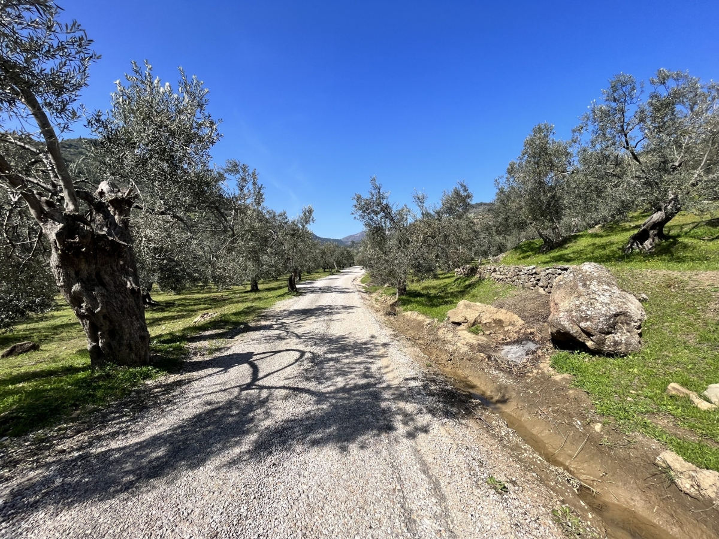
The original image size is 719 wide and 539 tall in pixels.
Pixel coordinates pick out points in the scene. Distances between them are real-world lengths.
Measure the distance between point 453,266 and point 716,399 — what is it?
1402 centimetres

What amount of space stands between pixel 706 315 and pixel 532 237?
41.0 meters

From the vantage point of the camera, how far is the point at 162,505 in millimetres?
3789

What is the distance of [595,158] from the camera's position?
1714 centimetres

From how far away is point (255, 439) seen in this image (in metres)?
5.24

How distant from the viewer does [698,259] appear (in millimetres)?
12000

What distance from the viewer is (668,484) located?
423cm

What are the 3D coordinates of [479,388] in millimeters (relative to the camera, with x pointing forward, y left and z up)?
(8070, -3842, -3842)

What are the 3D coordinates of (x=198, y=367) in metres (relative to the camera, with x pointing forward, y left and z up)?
(8.97, 5.77, -3.50)

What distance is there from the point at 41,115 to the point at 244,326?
1111cm

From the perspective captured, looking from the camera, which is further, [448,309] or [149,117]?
[448,309]

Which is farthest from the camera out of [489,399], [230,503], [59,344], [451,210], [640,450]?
[451,210]

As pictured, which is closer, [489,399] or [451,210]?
[489,399]

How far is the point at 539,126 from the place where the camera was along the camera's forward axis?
2328cm

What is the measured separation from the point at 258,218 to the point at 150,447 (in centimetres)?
2173

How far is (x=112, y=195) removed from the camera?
332 inches

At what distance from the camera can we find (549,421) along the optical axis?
244 inches

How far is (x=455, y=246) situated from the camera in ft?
61.3

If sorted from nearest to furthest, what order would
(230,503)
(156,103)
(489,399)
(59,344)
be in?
(230,503) → (489,399) → (156,103) → (59,344)

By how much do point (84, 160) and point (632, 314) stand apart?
70.7ft

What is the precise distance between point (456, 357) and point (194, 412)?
870 centimetres

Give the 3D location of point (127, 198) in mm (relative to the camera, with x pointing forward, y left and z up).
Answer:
(8852, 8164, 2503)
